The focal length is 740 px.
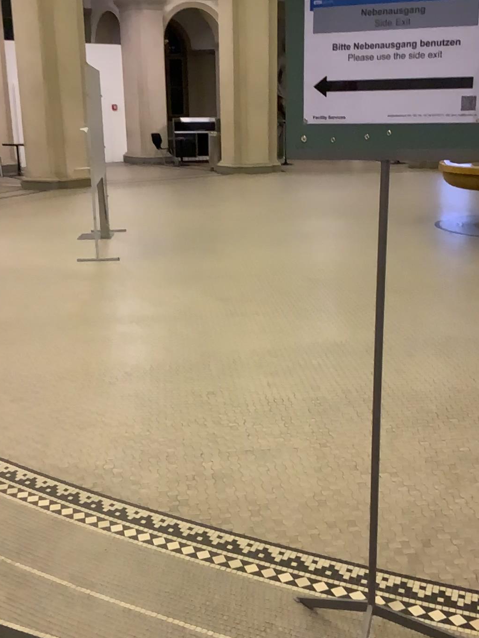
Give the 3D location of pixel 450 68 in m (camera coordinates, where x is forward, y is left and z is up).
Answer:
(1.64, -0.47, 0.56)

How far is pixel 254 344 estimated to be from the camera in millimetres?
4785

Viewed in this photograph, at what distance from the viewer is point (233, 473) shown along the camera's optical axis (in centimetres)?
322

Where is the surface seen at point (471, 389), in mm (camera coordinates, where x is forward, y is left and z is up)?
(4088, -1276, -387)

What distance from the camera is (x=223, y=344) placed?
15.7 ft

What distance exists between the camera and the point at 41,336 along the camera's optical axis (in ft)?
16.4

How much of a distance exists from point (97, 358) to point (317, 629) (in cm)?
270

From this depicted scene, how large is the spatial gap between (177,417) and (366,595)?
1.66m

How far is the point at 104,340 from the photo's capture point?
491 cm

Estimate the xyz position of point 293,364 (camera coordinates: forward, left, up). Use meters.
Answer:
(4.44, -0.32, -0.27)

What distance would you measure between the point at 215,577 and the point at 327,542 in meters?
0.45

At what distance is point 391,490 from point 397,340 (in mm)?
1956

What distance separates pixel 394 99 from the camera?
1711 mm

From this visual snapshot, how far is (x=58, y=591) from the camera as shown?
96.8 inches

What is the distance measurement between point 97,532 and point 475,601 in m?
1.35

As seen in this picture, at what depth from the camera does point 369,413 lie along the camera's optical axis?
240 cm

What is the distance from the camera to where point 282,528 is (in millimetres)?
2802

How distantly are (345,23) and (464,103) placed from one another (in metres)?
0.33
